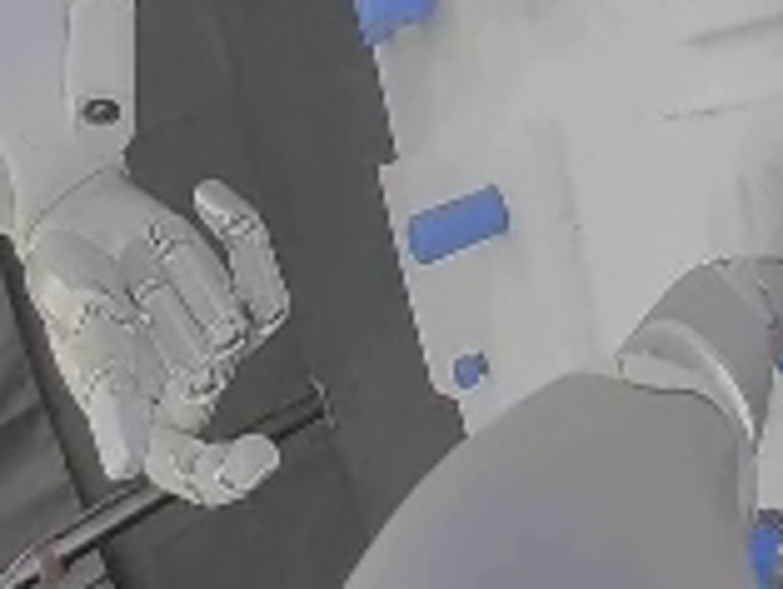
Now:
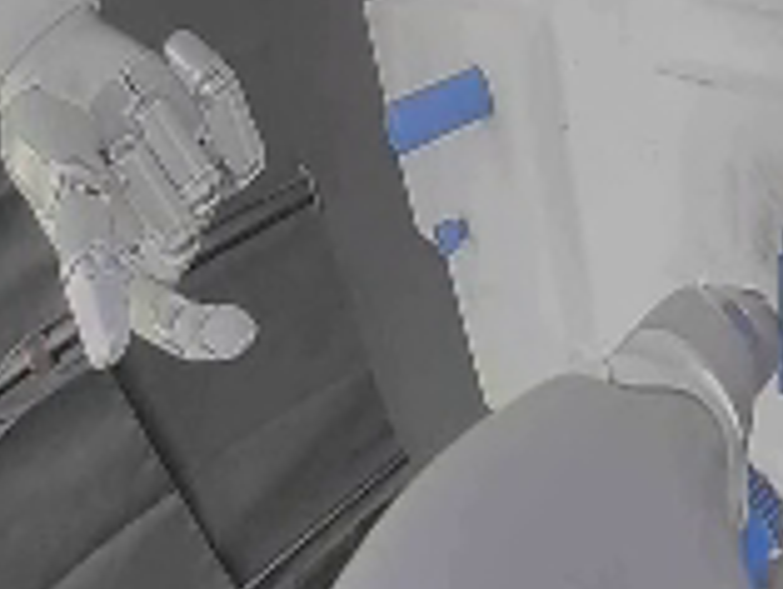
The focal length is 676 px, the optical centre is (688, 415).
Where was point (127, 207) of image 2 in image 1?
[150, 348]
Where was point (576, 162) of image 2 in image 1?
[590, 260]
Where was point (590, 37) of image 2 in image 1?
[599, 126]
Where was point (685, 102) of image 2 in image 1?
[695, 139]
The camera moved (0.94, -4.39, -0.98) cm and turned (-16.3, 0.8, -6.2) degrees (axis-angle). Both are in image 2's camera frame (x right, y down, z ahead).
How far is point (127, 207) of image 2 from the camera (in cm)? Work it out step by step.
In image 1: (150, 348)
Lens distortion: too large to triangulate
Depth by eye ≈ 21.4 cm
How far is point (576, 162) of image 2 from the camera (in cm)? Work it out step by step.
In image 1: (590, 260)
Lens distortion: too large to triangulate
Depth by eye ≈ 22.8 cm
